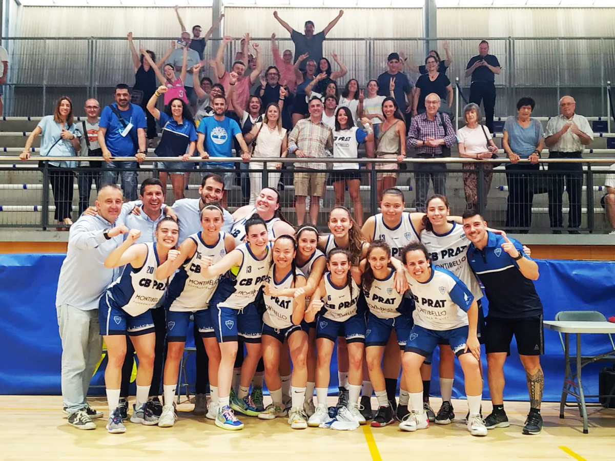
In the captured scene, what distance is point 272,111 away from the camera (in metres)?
8.03

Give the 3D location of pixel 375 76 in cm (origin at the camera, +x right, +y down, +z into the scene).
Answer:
(159, -358, 1403)

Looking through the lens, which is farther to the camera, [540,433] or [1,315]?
[1,315]

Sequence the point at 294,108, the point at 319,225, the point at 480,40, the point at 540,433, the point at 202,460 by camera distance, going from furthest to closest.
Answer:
the point at 480,40 > the point at 294,108 > the point at 319,225 > the point at 540,433 > the point at 202,460

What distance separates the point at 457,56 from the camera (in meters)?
14.4

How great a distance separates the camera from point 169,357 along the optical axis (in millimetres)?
5277

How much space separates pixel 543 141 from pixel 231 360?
18.0 feet

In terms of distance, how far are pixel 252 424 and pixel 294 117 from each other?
536cm

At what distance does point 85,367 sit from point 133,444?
3.40 feet

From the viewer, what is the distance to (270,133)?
809 centimetres

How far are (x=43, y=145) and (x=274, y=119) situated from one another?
3.08m

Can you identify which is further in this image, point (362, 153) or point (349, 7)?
point (349, 7)

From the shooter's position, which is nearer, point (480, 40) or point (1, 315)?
point (1, 315)

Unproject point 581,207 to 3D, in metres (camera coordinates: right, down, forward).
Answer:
(3.70, -0.31, 8.14)

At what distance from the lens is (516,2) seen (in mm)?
14992

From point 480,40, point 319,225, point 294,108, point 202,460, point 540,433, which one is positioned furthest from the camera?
point 480,40

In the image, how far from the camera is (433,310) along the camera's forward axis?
5.16 meters

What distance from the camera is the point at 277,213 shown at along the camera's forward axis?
19.6ft

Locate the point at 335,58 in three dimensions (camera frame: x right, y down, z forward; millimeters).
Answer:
(489, -3009, 10555)

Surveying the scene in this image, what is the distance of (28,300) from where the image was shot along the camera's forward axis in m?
6.65

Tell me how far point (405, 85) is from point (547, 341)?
5148mm

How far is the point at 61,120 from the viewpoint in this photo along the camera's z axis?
791 cm

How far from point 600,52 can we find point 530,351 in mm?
11601
